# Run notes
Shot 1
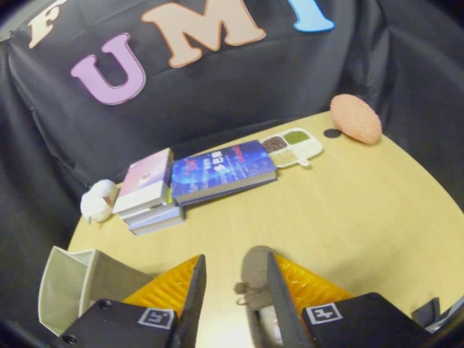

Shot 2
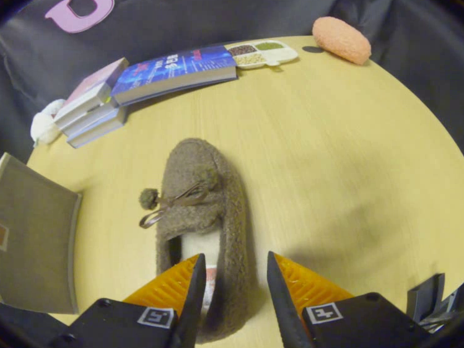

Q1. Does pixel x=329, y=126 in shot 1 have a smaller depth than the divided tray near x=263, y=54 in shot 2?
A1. no

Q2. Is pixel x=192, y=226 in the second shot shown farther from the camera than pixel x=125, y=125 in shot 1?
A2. no

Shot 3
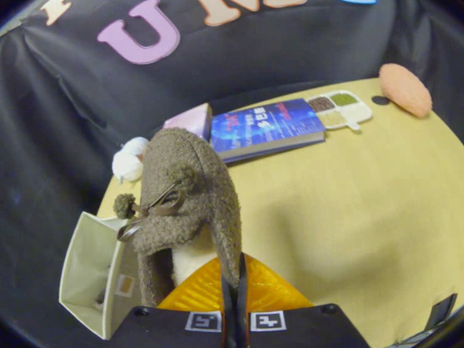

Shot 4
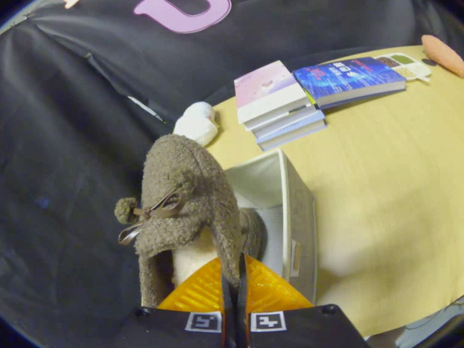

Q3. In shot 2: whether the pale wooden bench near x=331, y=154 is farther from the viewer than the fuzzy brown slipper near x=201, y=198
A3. yes

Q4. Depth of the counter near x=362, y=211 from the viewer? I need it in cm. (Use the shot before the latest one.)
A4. 29.6

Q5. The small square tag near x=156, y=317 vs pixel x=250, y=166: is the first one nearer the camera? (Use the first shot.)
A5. yes

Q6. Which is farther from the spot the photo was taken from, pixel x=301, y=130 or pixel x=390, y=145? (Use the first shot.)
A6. pixel x=301, y=130

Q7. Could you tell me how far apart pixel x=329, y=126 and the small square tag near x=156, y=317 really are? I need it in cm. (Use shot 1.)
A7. 69.1

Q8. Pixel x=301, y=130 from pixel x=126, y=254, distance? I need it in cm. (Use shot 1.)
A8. 67.8

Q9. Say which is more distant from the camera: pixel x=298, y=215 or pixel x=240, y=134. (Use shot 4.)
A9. pixel x=240, y=134

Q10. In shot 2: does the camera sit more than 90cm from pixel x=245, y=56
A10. no

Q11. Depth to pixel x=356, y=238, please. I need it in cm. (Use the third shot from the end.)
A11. 18.5

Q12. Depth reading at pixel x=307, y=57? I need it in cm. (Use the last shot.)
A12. 60.8

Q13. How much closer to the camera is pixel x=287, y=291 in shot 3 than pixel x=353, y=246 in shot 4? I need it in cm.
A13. 17.5

